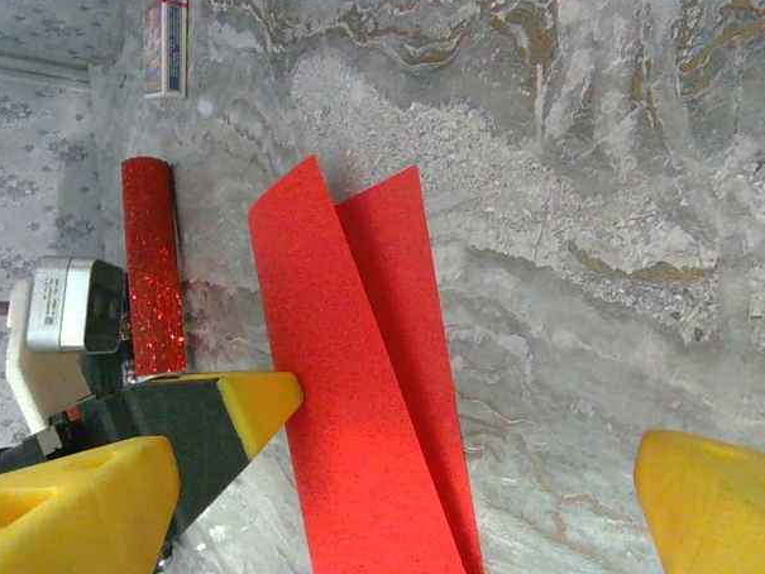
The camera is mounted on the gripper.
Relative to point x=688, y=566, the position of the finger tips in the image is higher.
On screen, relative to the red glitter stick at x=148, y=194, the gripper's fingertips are lower.
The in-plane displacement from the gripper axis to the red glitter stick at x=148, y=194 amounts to 214 mm left and 46 mm down.
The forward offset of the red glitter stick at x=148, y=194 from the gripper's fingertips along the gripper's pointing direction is 335 mm.
